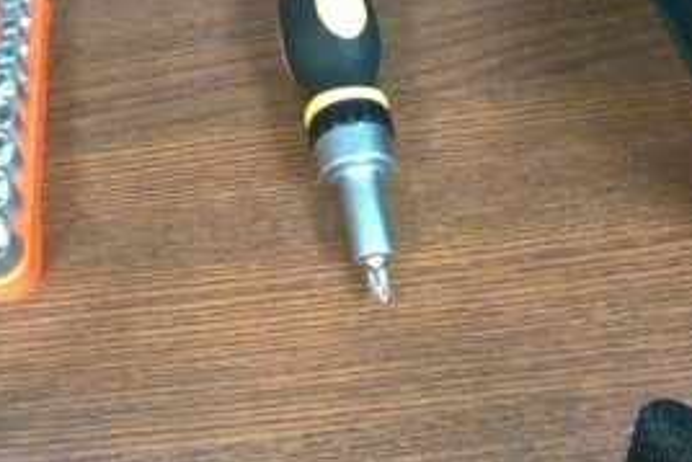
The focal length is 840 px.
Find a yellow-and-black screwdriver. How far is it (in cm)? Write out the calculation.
Position in the image: (329, 21)
Opposite edges: (306, 126), (388, 114)
Apparent span = sqrt((388 - 306)^2 + (126 - 114)^2) = 83 px
Actual span ≈ 2.3 cm
Depth = focal length * actual span / apparent span = 840 * 2.3 / 83 = 23.3 cm
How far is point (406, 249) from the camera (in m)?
0.234
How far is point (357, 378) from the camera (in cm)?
21.5
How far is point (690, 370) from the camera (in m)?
0.206
